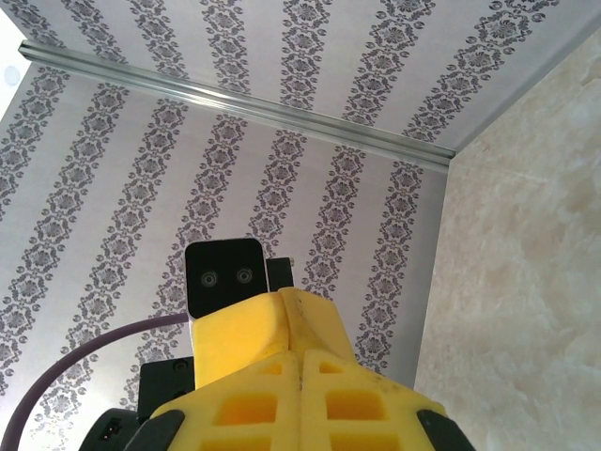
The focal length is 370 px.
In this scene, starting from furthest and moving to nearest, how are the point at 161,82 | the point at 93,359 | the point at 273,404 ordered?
the point at 161,82 → the point at 93,359 → the point at 273,404

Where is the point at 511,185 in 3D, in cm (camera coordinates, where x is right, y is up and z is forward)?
(29.0, 6.0, 50.5)

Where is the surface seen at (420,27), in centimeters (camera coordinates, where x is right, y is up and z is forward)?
(17.0, 28.7, 52.1)

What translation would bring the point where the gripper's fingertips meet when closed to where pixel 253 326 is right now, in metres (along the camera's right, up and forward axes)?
(-0.014, 0.008, 0.010)

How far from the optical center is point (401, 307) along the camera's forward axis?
0.74 m

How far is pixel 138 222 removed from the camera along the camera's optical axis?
0.75m

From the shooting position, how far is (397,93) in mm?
669

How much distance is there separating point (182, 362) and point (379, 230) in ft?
2.15

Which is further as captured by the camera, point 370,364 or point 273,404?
point 370,364

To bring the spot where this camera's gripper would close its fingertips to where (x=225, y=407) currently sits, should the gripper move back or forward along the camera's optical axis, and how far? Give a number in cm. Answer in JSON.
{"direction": "back", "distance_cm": 2.3}

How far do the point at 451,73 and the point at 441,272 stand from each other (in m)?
0.34

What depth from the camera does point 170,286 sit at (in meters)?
0.72

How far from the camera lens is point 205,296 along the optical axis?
0.608 ft

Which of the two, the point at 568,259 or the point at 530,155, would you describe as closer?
the point at 568,259

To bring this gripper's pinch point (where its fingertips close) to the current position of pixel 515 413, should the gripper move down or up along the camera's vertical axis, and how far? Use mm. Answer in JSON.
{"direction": "down", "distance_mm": 159}

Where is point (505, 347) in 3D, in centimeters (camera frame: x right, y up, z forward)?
(24.0, -13.7, 42.8)

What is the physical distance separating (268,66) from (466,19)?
0.34 meters

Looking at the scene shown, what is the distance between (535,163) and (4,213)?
92.9 cm

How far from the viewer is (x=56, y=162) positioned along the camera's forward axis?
760 mm

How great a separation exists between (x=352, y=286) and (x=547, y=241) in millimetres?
398

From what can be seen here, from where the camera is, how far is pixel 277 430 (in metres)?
0.06

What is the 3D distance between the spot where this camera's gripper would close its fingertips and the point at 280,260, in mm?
120

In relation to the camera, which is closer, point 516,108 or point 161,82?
point 516,108

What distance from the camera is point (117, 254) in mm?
729

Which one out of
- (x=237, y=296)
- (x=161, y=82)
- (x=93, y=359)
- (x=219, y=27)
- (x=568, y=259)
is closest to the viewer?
(x=237, y=296)

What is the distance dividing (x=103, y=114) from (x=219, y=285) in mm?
765

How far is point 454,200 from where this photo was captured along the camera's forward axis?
691 mm
